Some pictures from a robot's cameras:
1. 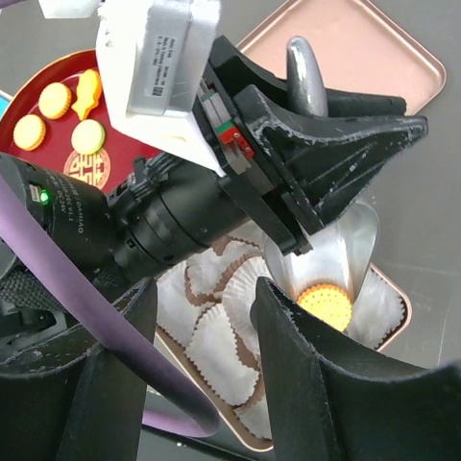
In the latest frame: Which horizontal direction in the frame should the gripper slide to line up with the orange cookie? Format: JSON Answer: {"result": "right"}
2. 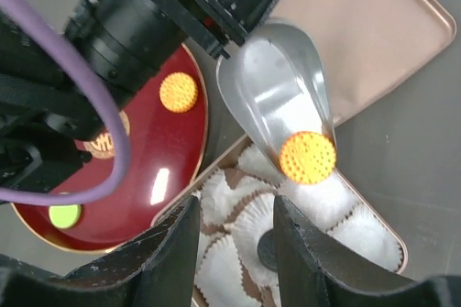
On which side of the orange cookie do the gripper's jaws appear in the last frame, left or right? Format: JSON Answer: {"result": "left"}
